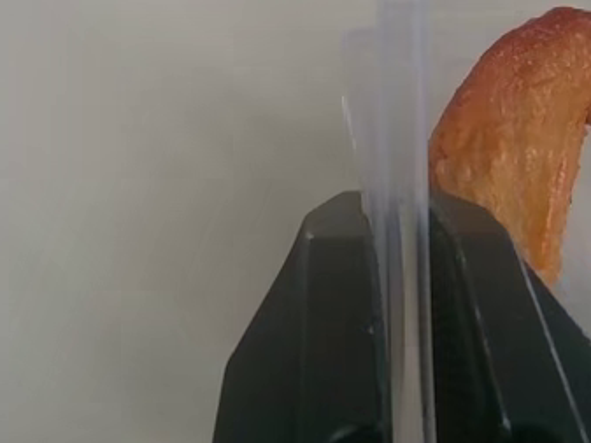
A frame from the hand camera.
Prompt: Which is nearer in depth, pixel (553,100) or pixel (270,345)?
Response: Pixel (270,345)

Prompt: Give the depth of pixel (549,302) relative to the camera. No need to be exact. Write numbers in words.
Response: Seven centimetres

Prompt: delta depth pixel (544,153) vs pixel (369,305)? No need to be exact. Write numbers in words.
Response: Three centimetres

